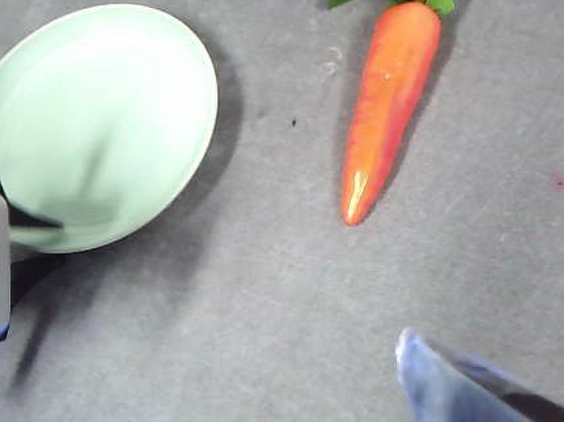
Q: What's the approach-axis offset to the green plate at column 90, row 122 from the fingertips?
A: About 32.6 cm.
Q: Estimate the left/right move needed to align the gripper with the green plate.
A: Left by 8.2 cm.
